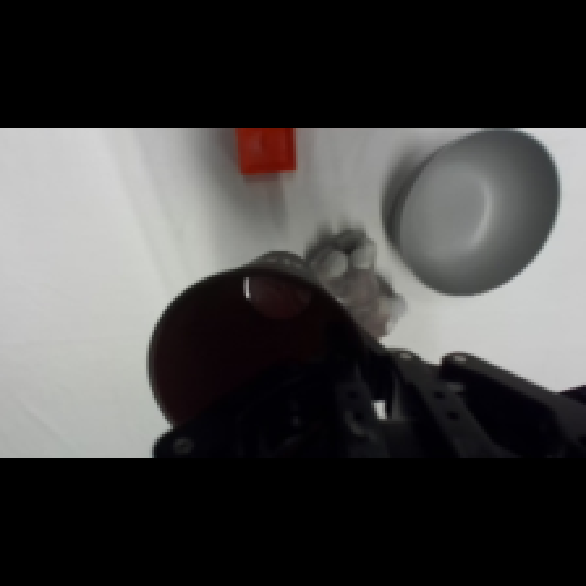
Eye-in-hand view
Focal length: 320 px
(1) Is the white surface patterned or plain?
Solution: Plain, with faint creases
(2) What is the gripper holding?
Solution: It appears to be holding a dark, round, open container.
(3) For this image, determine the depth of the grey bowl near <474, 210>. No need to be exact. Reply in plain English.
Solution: From the lens, the grey bowl near <474, 210> is about 39 centimetres away.
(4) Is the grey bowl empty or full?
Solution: The grey bowl looks empty.
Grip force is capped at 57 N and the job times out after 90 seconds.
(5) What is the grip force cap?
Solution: 57 N
